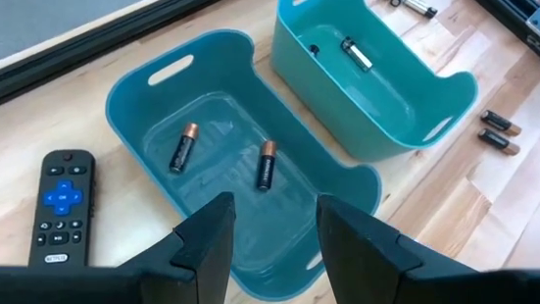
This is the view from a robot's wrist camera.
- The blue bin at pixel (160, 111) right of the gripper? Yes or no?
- No.
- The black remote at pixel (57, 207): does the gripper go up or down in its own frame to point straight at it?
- Down.
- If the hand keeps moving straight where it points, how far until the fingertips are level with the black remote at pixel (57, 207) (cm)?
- Roughly 12 centimeters.
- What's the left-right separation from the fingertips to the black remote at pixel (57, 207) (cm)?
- 16 centimeters left.
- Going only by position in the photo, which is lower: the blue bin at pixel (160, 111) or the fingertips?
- The fingertips.
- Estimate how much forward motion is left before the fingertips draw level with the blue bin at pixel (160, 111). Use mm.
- Roughly 201 millimeters.
